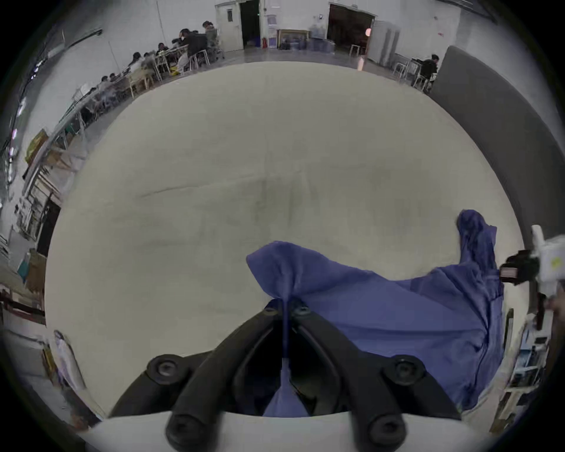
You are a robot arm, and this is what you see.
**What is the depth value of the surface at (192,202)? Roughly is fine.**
25 centimetres

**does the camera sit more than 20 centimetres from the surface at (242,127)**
Yes

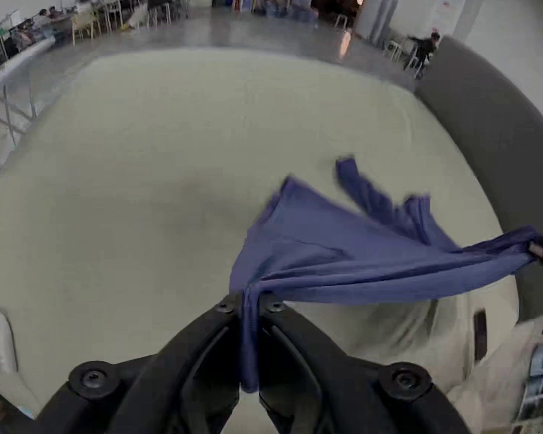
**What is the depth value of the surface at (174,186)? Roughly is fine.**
39 centimetres

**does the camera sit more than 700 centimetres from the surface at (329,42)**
No

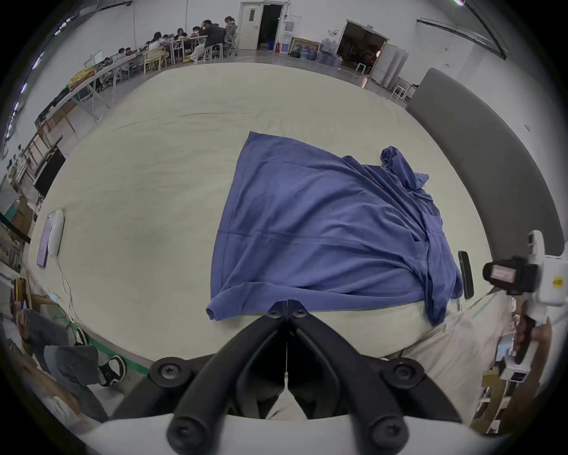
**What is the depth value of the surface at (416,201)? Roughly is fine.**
35 centimetres

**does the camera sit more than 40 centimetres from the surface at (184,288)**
No

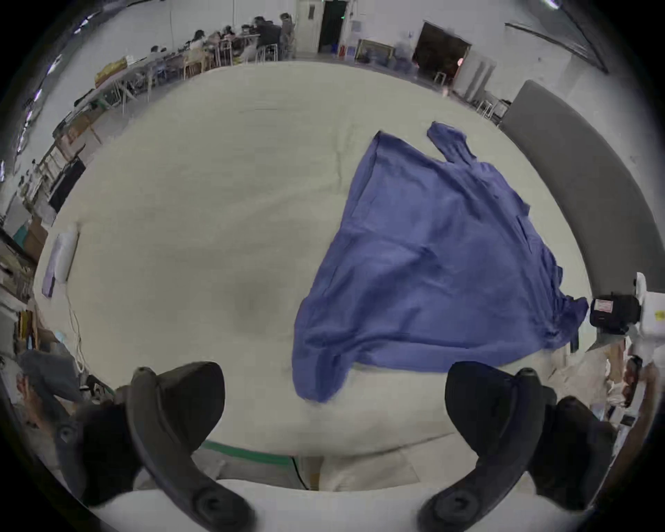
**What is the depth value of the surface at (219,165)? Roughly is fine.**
25 centimetres

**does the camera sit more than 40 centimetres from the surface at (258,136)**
No

